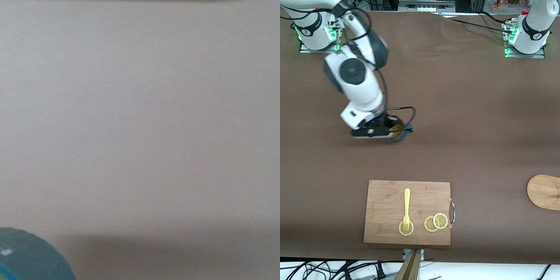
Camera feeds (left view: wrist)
Point (128, 151) appears at a camera distance of 312 mm.
Along the camera's viewing axis, point (75, 252) is 310 mm out.
Seen from the camera, point (132, 113) lies at a depth of 312 mm.
